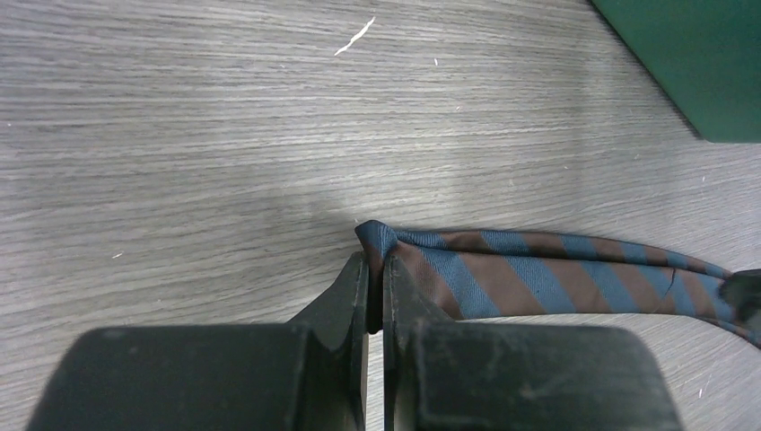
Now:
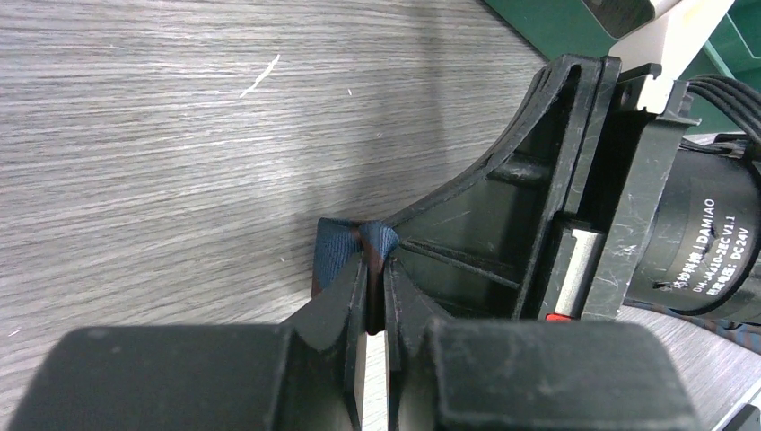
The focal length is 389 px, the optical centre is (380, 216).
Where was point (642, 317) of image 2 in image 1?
[687, 327]
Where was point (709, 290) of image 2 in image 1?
out of view
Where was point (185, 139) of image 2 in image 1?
[280, 90]
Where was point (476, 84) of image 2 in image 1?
[557, 69]
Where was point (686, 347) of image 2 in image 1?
[728, 365]
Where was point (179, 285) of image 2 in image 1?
[261, 231]
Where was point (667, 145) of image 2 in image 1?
out of view
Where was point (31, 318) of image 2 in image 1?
[132, 244]
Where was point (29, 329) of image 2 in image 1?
[129, 254]
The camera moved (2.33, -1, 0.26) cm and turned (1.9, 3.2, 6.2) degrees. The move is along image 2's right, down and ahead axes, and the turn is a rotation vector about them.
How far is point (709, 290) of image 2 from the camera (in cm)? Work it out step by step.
Match in image 1: out of view, so can't triangulate
Estimated depth ≈ 12.1 cm
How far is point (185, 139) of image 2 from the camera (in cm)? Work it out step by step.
Match in image 1: (280, 90)
Lens distortion: small
Corrected for the turn = (280, 90) rotated by (-1.9, -3.2, -6.2) degrees = (245, 115)
Parallax in x = 245 − 185 = 60 px
Pixels from centre = 245 − 380 = -135 px
Depth = (focal length × move right − pixels from centre × move ahead) / parallax = (389 × 2.33 − (-135) × 0.26) / 60 = (906.37 − (-35.1)) / 60 = 941.47 / 60 = 15.7 cm
